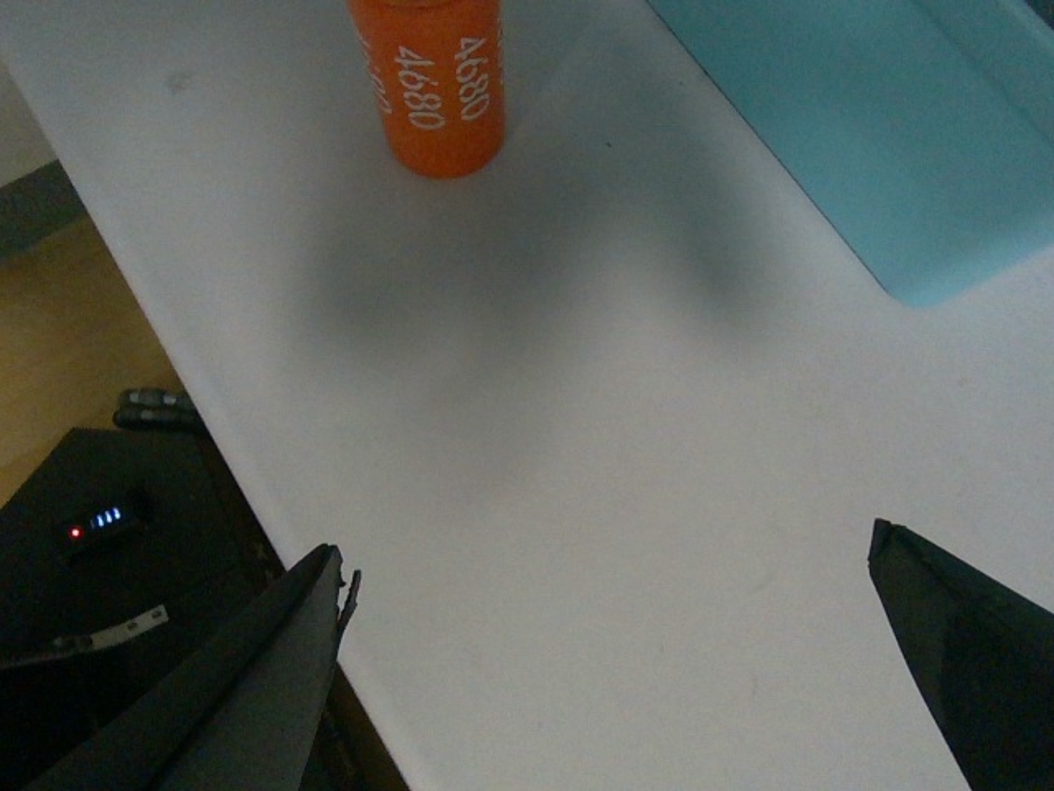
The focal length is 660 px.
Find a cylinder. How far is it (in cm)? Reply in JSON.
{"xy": [430, 74], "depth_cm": 19.2}
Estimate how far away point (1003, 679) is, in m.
0.075
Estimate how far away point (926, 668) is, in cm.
8.9
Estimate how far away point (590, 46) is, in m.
0.273
